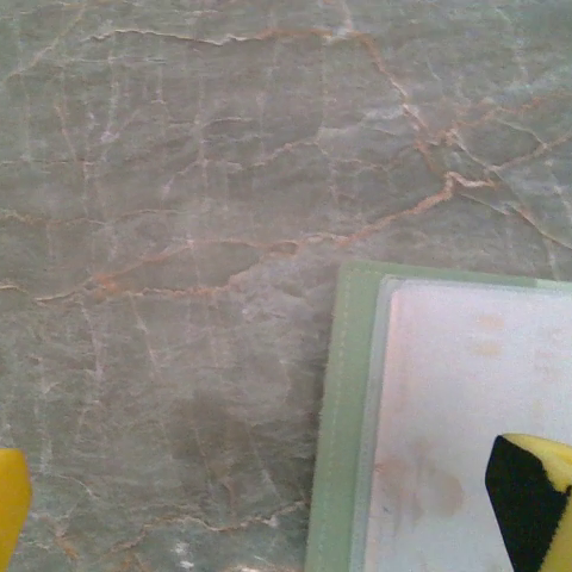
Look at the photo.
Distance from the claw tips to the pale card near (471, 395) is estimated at 8cm.
